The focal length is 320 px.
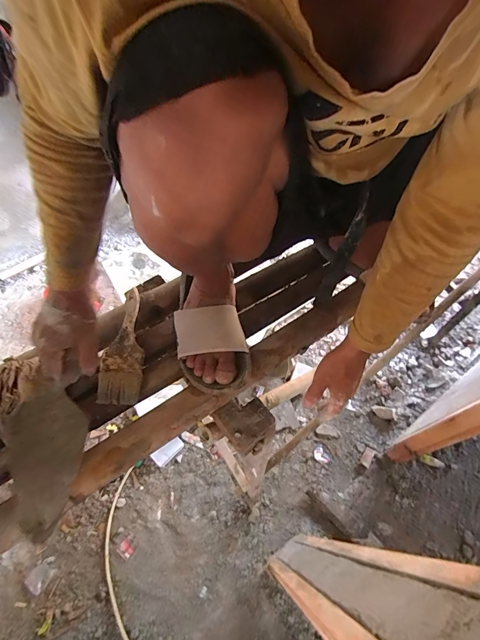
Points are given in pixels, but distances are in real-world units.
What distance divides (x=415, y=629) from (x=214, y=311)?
53.1 centimetres

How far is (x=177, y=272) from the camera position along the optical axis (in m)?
2.852

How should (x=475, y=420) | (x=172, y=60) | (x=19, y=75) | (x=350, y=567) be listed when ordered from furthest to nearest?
1. (x=475, y=420)
2. (x=350, y=567)
3. (x=19, y=75)
4. (x=172, y=60)

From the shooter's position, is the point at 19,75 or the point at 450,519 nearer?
the point at 19,75

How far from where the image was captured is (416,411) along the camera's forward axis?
216.8 cm

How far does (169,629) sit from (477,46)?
224.6 cm

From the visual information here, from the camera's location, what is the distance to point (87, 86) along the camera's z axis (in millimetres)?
227

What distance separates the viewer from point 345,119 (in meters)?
0.229

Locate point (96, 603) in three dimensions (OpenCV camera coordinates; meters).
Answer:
(-0.731, 1.439, 1.643)

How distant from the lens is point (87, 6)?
0.539 feet

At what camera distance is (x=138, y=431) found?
1.507ft

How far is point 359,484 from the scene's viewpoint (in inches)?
77.97

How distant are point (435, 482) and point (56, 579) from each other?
219.2cm

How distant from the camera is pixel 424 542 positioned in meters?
1.820

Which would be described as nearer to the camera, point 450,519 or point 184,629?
point 184,629

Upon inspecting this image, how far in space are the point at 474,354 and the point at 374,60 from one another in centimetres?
274.5

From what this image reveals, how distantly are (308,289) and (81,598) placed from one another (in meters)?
2.040

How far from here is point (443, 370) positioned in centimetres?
236.1

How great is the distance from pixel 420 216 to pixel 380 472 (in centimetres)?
207.9

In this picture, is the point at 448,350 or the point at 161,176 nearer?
the point at 161,176

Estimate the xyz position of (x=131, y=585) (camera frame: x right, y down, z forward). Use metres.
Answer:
(-0.563, 1.381, 1.682)

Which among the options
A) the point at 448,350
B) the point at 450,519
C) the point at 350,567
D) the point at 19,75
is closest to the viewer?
the point at 19,75

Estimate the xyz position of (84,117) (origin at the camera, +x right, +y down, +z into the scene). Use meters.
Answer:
(-0.133, -0.172, 0.275)
